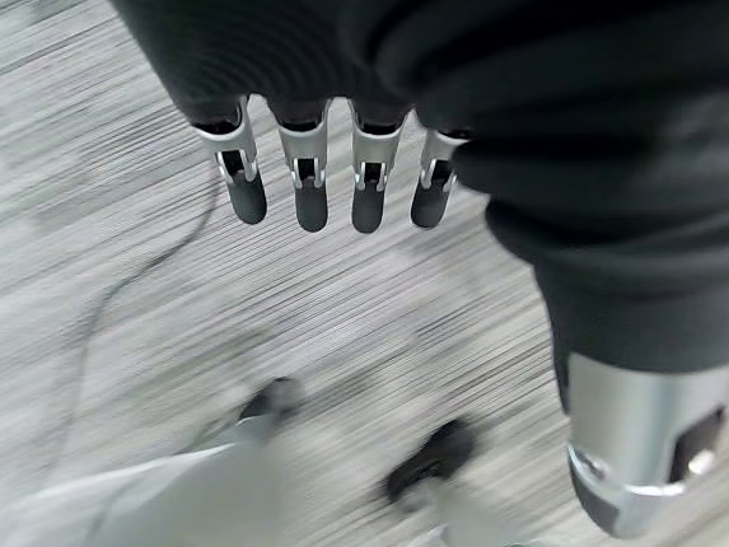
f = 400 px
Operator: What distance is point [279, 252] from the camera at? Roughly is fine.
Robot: The depth is 65 cm.
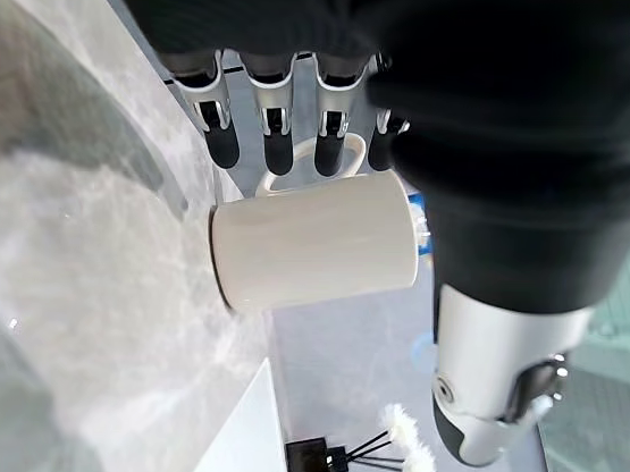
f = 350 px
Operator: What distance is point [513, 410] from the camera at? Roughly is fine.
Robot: The depth is 8 cm.
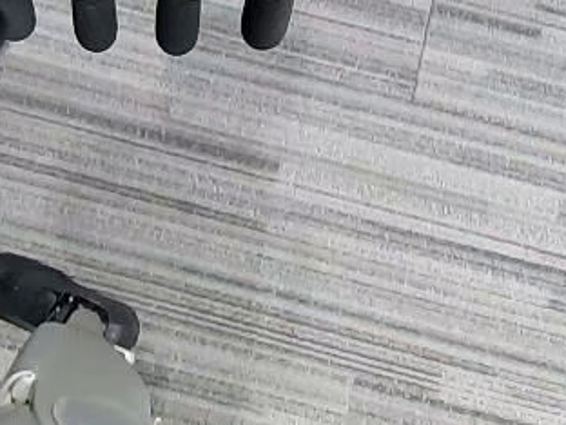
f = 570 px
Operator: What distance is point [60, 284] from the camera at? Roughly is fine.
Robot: The depth is 56 cm.
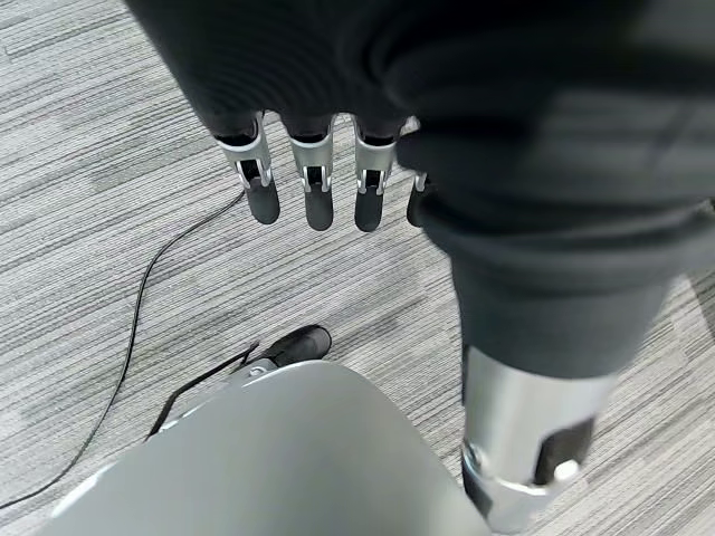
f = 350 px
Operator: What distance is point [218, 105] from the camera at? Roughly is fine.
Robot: The depth is 8 cm.
